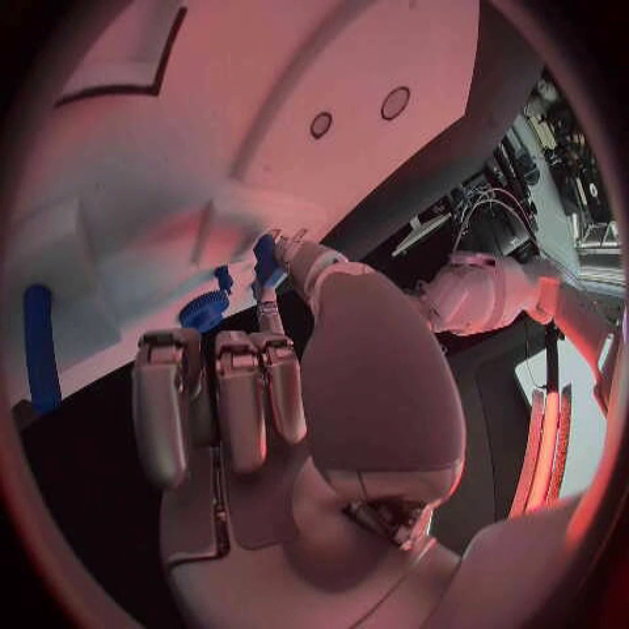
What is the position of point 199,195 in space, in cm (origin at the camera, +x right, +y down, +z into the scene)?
(-5.5, -4.7, 7.2)

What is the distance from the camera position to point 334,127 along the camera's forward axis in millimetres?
74

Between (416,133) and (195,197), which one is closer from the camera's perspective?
(195,197)

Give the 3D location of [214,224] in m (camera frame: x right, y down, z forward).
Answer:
(-0.055, -0.042, 0.090)

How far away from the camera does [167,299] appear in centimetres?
12.6

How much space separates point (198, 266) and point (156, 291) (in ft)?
0.135

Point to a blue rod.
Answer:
(41,349)

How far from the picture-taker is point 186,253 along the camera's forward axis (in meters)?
0.101

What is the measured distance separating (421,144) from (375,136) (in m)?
0.081

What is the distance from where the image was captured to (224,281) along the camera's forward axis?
0.483 ft

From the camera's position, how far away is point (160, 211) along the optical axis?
62mm

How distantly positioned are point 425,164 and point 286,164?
0.671 ft

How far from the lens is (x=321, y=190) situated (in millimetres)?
127

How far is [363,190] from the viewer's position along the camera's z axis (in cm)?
16.4

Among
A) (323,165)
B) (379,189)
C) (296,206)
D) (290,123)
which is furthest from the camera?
(379,189)

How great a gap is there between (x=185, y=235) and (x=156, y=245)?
0.018m

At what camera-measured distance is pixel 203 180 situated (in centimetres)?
6.6

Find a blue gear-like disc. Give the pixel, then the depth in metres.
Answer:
(202, 311), 0.169 metres

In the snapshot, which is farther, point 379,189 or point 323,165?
point 379,189
